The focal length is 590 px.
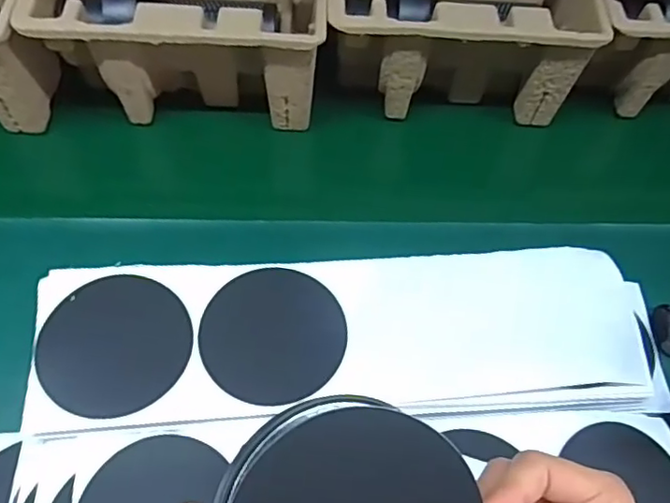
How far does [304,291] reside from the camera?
406 mm

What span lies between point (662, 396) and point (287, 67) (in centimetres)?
37.7

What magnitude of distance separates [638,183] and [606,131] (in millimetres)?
86

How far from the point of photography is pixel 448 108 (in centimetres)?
58.1

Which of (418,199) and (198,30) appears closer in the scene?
(198,30)

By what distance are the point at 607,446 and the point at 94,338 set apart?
34.0 centimetres

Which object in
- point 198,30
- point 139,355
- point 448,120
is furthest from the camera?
point 448,120

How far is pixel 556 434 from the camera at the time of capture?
0.37 m

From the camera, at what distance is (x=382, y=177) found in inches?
24.36

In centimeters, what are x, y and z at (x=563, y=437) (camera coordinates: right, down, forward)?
(14.9, 12.1, 37.0)

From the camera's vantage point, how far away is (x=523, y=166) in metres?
0.59

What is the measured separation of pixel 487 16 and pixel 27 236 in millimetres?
397

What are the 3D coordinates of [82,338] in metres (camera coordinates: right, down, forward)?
(-0.161, 0.057, 0.385)

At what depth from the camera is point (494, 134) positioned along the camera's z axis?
58.4 centimetres

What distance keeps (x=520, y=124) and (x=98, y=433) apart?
445mm

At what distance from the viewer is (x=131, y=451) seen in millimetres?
357

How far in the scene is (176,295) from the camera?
40.0 cm

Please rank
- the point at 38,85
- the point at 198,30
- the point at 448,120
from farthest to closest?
the point at 448,120 > the point at 38,85 > the point at 198,30

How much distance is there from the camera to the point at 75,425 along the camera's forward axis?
363mm

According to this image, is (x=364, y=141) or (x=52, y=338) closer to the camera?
(x=52, y=338)

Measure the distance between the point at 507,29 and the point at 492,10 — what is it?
0.03m

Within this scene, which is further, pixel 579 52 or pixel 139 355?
pixel 579 52

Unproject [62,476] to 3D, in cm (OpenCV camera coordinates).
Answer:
(-16.1, 13.4, 35.0)
